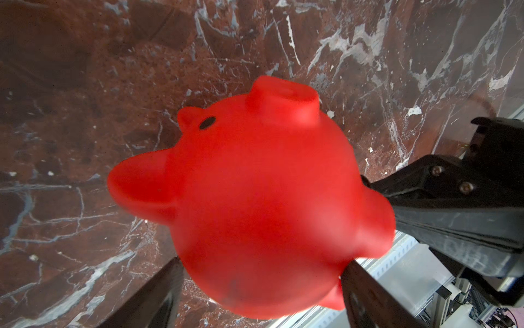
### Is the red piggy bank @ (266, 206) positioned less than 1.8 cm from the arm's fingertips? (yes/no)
No

